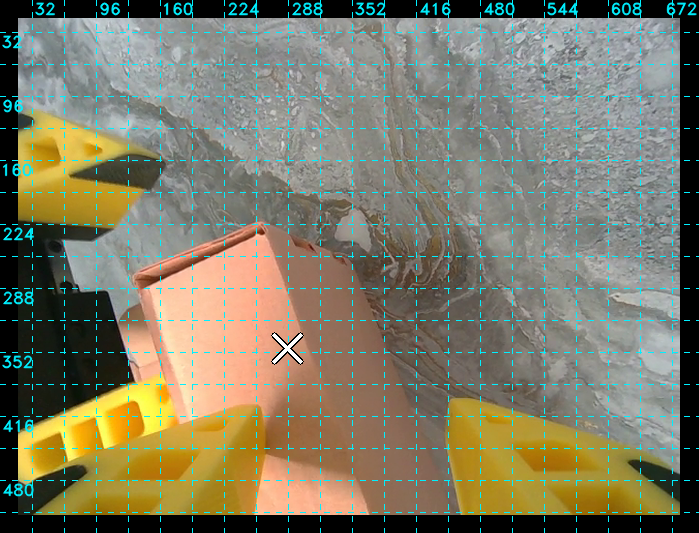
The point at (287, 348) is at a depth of 3.9 in.
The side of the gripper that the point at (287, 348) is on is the left.
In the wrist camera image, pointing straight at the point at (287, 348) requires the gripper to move up.
